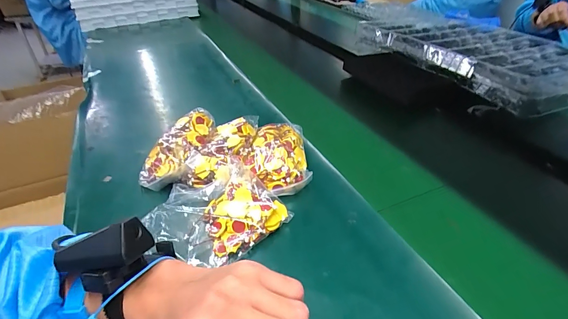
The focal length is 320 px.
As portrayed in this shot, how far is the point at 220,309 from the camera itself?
7.27 inches

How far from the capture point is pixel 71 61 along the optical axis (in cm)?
217.6

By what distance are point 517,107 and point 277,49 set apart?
0.827m

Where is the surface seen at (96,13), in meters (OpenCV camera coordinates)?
(-0.659, -0.512, 1.134)

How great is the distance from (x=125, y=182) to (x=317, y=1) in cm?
118.9

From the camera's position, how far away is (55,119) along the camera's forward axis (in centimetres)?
79.1

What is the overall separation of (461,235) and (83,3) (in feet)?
4.205

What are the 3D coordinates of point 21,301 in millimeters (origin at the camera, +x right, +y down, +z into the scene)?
(-208, 113, 256)

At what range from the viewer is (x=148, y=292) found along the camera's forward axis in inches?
9.47

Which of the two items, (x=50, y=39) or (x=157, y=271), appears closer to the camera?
(x=157, y=271)

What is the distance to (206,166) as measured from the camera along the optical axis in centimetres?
43.0

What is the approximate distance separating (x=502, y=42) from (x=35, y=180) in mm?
1151

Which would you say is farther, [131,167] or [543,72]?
[543,72]

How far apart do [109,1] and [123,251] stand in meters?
1.218

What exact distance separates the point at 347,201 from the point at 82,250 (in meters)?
0.282

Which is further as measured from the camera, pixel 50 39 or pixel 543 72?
pixel 50 39

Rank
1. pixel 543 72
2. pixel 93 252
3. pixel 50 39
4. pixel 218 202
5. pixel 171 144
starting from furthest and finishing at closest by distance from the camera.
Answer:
pixel 50 39 → pixel 543 72 → pixel 171 144 → pixel 218 202 → pixel 93 252

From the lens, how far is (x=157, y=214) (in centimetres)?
37.0

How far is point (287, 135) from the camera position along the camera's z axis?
0.487 meters

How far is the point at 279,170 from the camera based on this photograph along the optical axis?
42.1 centimetres

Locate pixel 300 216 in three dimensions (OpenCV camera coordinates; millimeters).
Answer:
(21, 71, 403)

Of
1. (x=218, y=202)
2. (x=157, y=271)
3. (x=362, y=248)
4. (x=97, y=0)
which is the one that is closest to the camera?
(x=157, y=271)

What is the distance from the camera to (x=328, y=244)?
36.2cm
